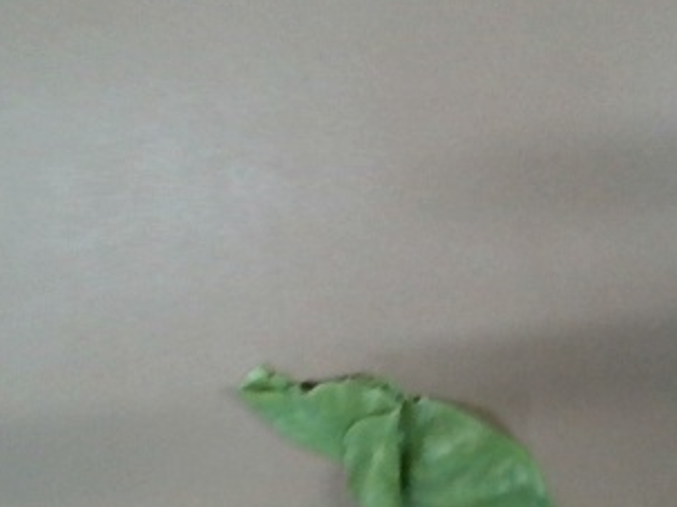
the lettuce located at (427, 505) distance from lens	353 mm
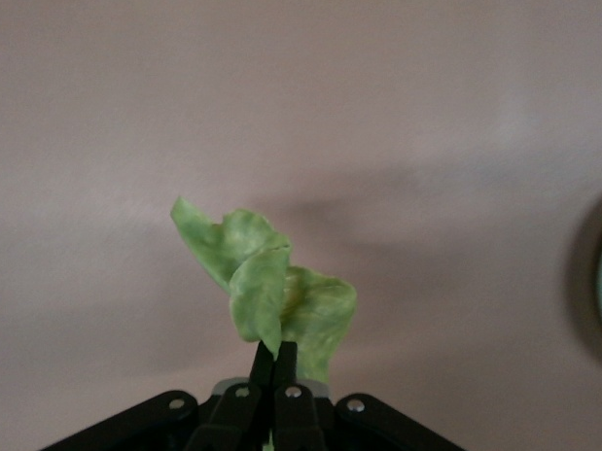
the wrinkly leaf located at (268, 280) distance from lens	148 mm
